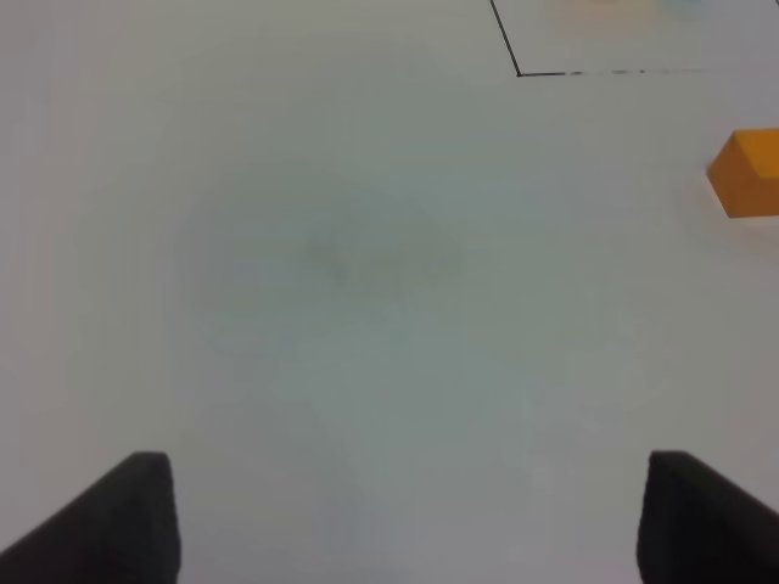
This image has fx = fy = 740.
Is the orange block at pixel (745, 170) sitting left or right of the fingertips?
right
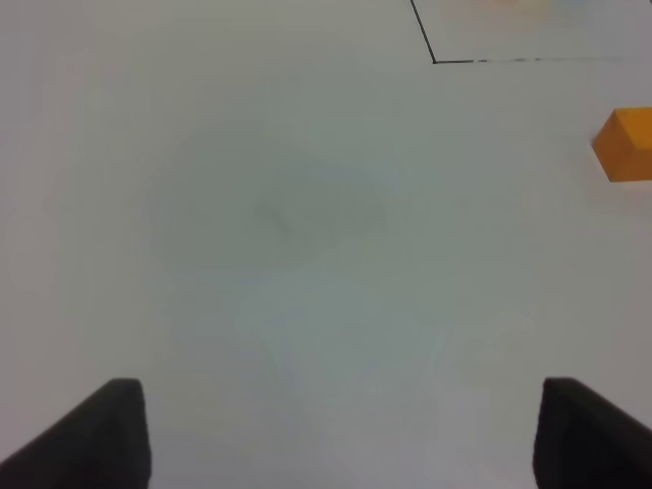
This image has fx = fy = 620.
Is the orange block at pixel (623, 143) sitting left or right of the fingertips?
right
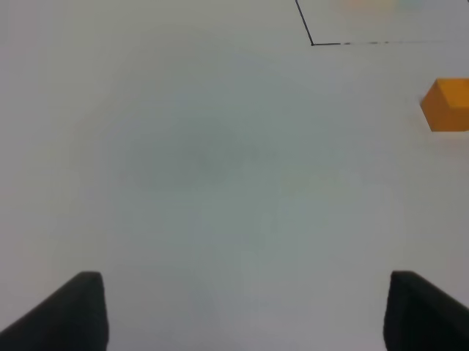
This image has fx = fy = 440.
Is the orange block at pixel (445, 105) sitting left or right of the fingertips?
right
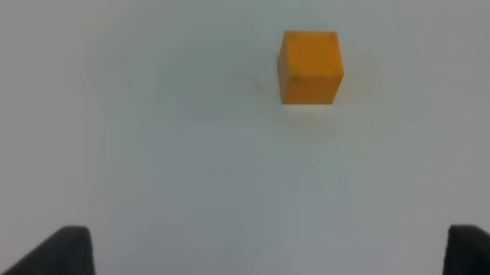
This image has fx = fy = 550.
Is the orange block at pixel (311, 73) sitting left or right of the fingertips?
right
